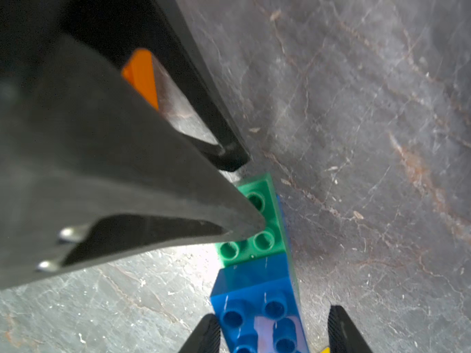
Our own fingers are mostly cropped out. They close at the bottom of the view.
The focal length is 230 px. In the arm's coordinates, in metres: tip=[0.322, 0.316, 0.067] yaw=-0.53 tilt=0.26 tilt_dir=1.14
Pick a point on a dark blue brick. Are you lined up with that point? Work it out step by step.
Dark blue brick: at (263, 343)
Where the gripper would land: (270, 332)
Error right in the image ≈ -0.003 m
Error up in the image ≈ -0.002 m
Image right, in the arm's axes = (cos(yaw), sin(yaw)) = (cos(-0.53), sin(-0.53)) = (0.863, -0.506)
Image up, in the arm's axes = (-sin(yaw), cos(yaw)) = (0.506, 0.863)
Move = error right × image right + error up × image up = -0.003 × (0.863, -0.506) + (-0.002) × (0.506, 0.863) = (-0.004, 0.000) m
Target = tip + move = (0.322, 0.316) + (-0.004, 0.000) = (0.318, 0.316) m
Distance to move = √((-0.004)² + 0.000²) = 0.004 m
Lined up (within 0.02 m)? 0.004 < 0.02, so yes
